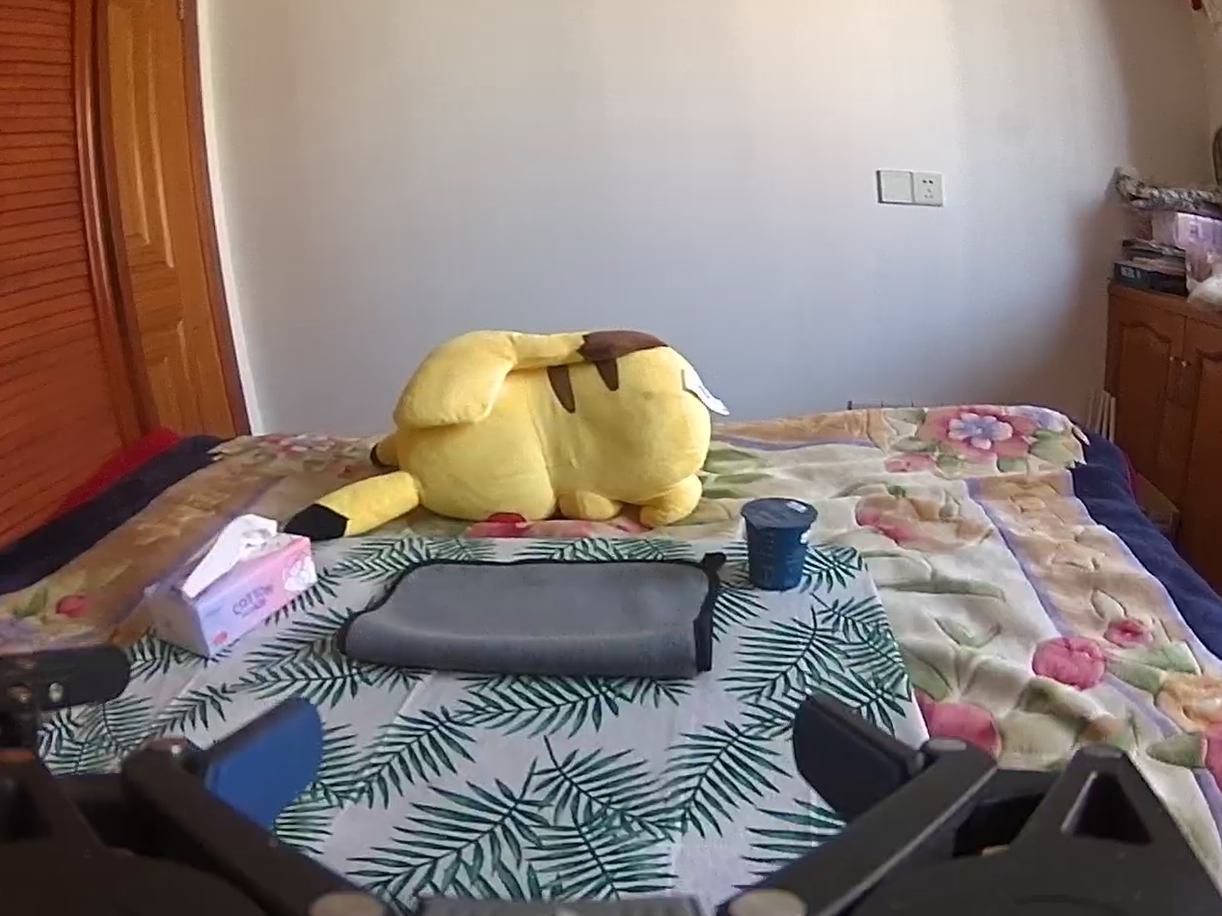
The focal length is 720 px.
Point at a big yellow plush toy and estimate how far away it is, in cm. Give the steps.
Location: (586, 425)
Endpoints: (499, 332), (506, 511)
Apparent span = √((506 − 499)² + (511 − 332)²) = 179 px
Real span ≈ 21.4 cm
Distance from the camera = focal length × real span ÷ apparent span = 720 × 21.4 ÷ 179 = 86.1 cm
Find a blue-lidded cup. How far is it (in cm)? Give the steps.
Location: (779, 525)
Endpoints: (779, 498), (779, 590)
Apparent span = 590 − 498 = 92 px
Real span ≈ 8.0 cm
Distance from the camera = focal length × real span ÷ apparent span = 720 × 8.0 ÷ 92 = 62.6 cm
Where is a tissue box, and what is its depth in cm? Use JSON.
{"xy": [206, 622], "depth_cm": 55.7}
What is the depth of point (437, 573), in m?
0.670
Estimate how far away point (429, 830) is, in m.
0.379
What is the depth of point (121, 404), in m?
0.980
